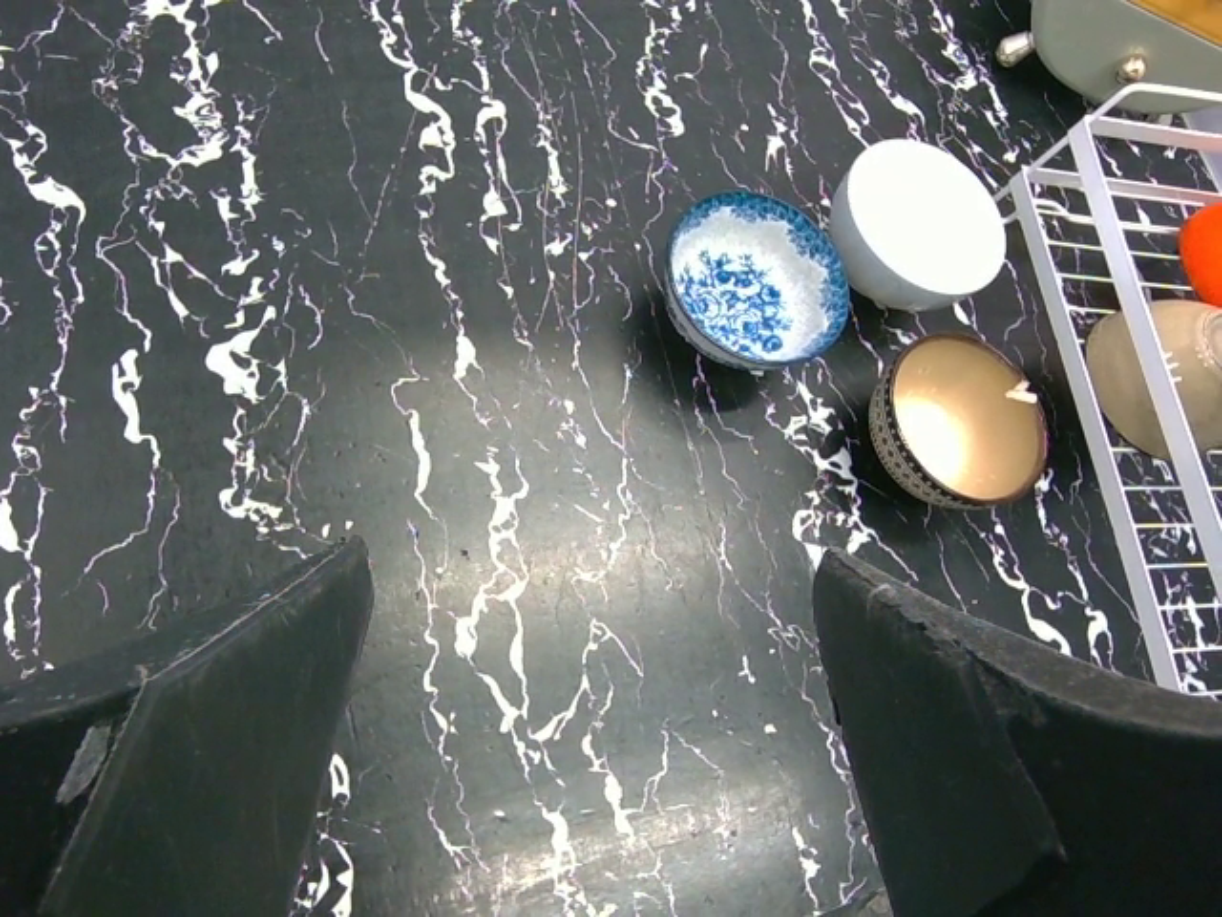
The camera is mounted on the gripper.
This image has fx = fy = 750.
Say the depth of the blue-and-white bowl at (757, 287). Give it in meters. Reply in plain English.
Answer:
The distance between the lens and the blue-and-white bowl at (757, 287) is 0.493 m.
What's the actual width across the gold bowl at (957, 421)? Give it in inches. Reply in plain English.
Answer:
Width-wise, the gold bowl at (957, 421) comes in at 4.3 in.
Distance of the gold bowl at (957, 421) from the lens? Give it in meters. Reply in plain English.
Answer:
The distance from the camera to the gold bowl at (957, 421) is 0.485 m.
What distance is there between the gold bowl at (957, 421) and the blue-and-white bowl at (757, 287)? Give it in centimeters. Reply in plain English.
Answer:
The actual distance between the gold bowl at (957, 421) and the blue-and-white bowl at (757, 287) is close to 15.7 cm.
